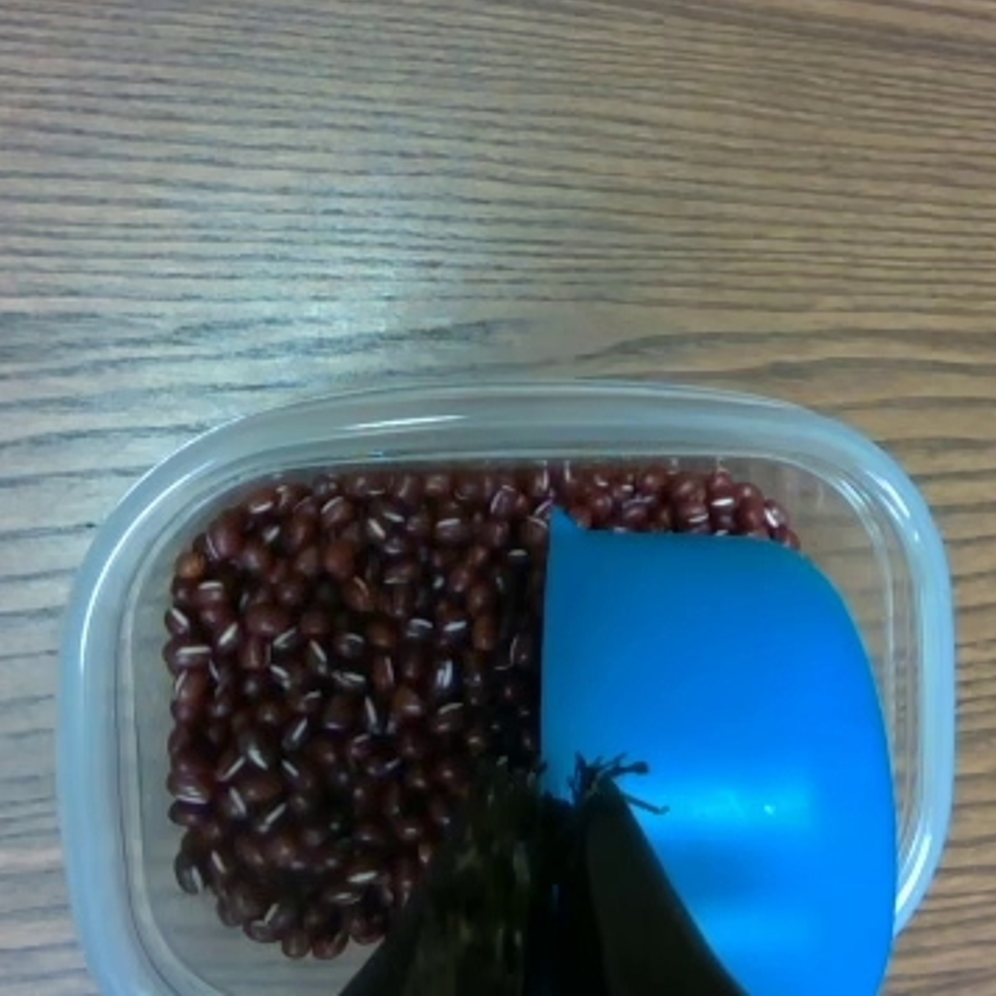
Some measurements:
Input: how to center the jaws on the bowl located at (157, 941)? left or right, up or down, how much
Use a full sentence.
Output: To aim the arm at the bowl located at (157, 941), jog it 66 millimeters left and 56 millimeters down.
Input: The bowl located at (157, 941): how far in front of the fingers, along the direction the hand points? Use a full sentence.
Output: The along-axis distance from the fingertips to the bowl located at (157, 941) works out to 29 millimeters.
